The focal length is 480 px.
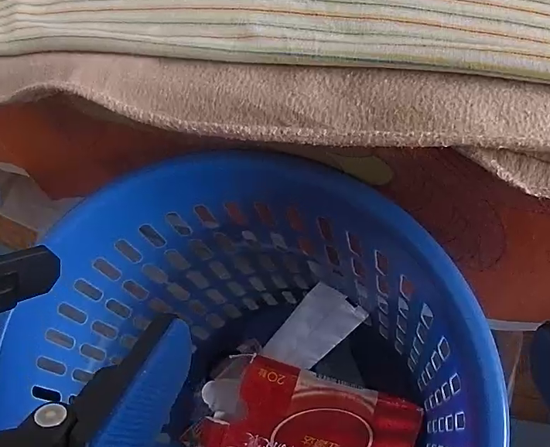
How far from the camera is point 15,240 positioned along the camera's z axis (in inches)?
23.27

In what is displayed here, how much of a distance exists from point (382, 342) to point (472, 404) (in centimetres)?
19.8

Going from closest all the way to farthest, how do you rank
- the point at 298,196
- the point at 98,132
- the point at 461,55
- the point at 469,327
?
1. the point at 461,55
2. the point at 469,327
3. the point at 298,196
4. the point at 98,132

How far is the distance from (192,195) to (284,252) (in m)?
0.08

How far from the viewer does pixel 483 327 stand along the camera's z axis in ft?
0.54

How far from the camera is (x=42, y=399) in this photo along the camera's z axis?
9.55 inches

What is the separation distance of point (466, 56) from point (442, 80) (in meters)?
0.01

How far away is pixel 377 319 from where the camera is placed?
1.072ft

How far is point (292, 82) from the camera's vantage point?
0.17m

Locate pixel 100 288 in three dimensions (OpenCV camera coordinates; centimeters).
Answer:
(-10.7, 4.0, 27.6)

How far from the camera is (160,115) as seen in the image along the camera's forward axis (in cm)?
18.3

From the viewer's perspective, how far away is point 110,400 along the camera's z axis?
82mm

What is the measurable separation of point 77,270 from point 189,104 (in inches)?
5.15

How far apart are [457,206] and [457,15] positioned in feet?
0.25

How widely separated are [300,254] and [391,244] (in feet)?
0.33

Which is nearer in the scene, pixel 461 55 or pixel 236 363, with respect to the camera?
pixel 461 55

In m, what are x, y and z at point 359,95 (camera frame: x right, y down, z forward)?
(0.029, -0.044, 0.159)

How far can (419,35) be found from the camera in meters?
0.16

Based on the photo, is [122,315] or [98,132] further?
[122,315]

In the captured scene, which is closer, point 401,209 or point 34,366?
point 401,209

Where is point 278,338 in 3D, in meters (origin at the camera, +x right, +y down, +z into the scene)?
(0.001, 0.085, 0.347)

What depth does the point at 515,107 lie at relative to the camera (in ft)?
0.46

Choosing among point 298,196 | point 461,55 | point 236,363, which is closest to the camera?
point 461,55
